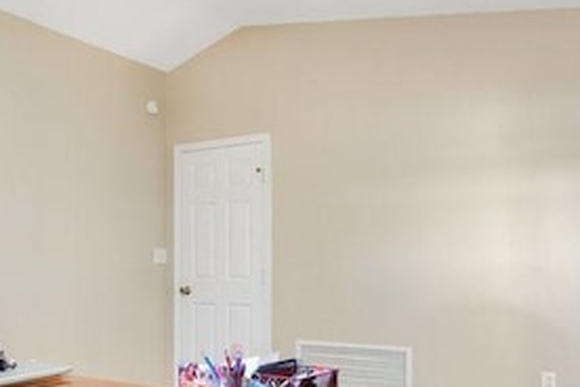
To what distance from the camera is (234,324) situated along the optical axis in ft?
16.5

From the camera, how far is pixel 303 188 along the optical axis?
485 centimetres

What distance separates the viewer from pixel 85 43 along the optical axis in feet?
15.4

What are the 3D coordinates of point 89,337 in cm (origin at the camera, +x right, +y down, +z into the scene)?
(-138, 99, 453)

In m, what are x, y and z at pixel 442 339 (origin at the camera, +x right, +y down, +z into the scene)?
(0.91, 0.90, 4.33)

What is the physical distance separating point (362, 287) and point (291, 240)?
604 mm

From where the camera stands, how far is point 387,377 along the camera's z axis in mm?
4445

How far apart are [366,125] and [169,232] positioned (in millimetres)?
1742

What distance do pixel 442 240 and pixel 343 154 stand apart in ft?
2.85

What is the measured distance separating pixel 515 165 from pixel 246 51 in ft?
6.66

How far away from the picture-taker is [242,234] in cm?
505

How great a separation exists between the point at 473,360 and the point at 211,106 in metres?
2.57

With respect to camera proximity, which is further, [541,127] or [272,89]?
[272,89]

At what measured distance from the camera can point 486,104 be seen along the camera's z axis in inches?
171

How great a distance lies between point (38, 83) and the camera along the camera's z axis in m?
4.32

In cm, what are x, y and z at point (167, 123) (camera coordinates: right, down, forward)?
(-98, -55, 544)

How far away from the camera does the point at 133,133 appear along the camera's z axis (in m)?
5.13

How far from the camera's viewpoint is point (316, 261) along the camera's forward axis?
4.74 m

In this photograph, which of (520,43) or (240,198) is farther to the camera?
(240,198)

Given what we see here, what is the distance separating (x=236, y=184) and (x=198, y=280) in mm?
797
